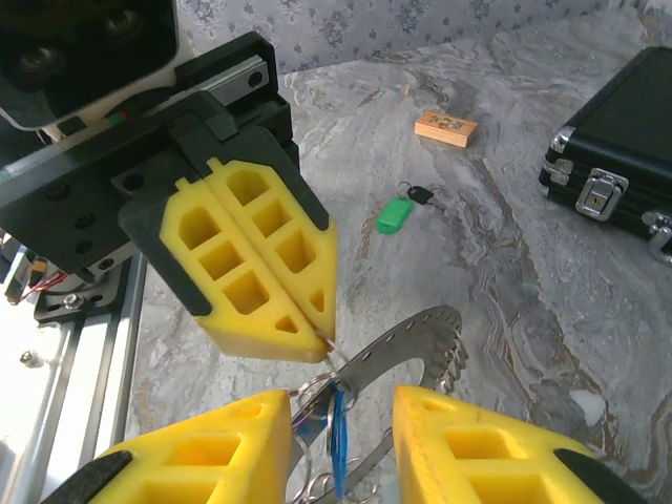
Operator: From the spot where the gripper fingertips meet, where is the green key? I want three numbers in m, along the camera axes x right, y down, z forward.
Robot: (0.051, -0.071, 0.278)
